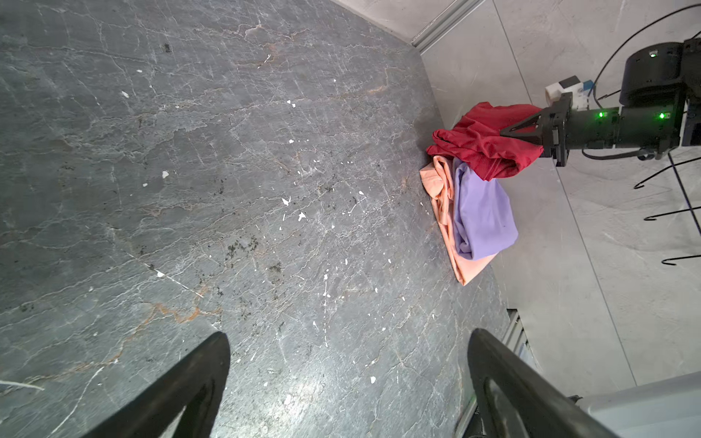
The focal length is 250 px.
From the viewpoint of this photo, the spot at column 399, row 383 is 32.1 cm away.
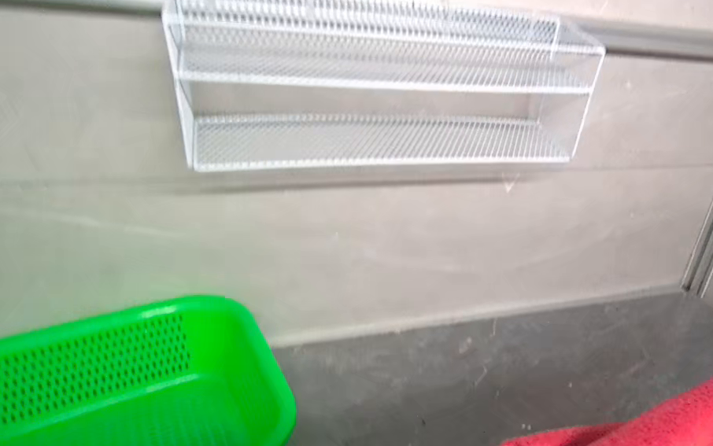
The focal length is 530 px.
From the viewpoint of this photo, the spot at column 418, row 429 is 63.0 cm away.
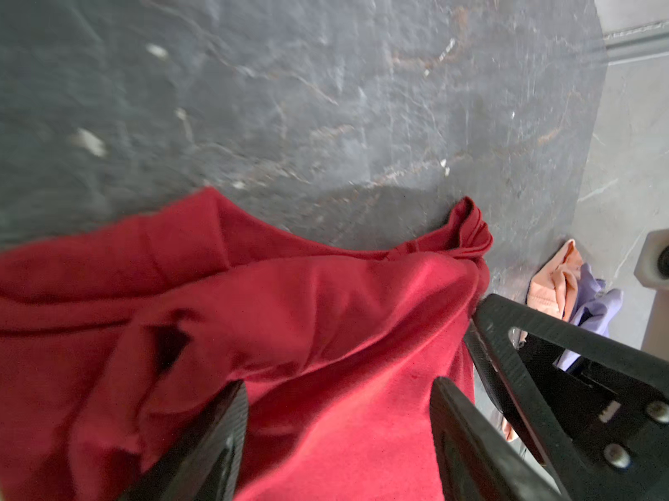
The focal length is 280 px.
From the viewpoint of this photo, the spot at column 242, row 266 is 9.0 cm away.
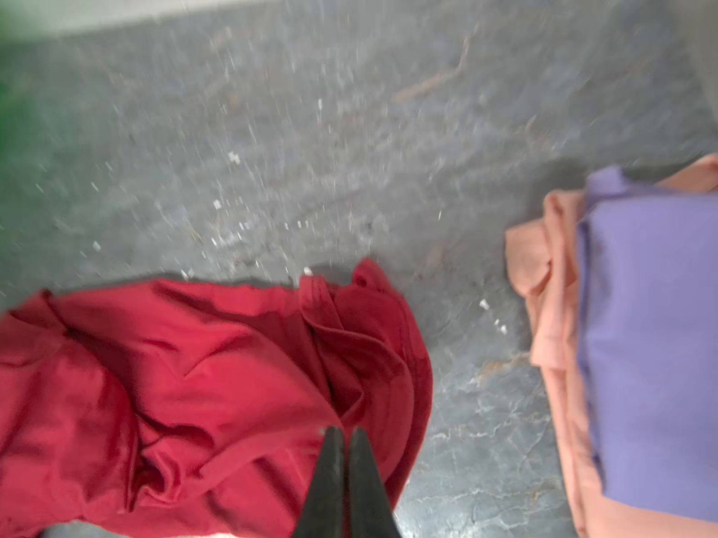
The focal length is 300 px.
From the viewpoint of this photo, the spot at column 470, row 383 is 25.3 cm away.
